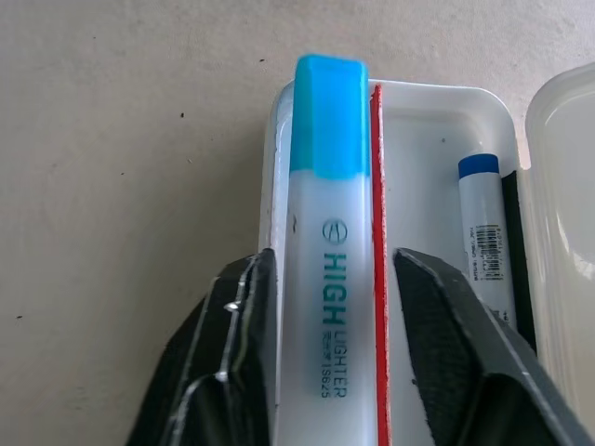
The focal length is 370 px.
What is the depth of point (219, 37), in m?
0.149
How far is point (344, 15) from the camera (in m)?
0.154
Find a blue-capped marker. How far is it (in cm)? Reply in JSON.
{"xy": [484, 231], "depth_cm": 12.5}
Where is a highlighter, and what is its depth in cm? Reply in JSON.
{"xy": [324, 167], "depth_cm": 10.2}
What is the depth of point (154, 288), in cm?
12.6
